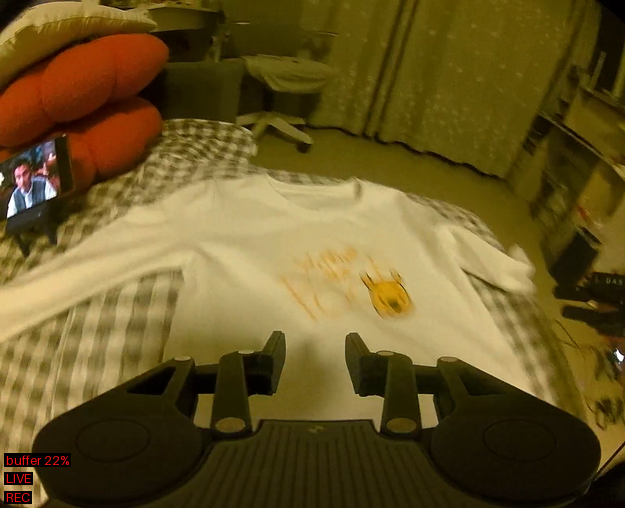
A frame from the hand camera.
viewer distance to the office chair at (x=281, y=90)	112 cm
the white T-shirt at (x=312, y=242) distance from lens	34 cm
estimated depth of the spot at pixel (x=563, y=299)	109 cm
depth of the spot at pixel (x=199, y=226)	31 cm
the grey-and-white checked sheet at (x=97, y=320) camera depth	21 cm
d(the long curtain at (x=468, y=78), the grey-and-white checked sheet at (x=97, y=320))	215 cm
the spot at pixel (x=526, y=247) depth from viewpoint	136 cm
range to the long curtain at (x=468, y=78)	141 cm
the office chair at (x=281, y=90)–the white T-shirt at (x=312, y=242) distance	111 cm
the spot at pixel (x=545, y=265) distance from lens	129 cm
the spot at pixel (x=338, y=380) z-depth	23 cm
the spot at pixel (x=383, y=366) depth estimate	10 cm
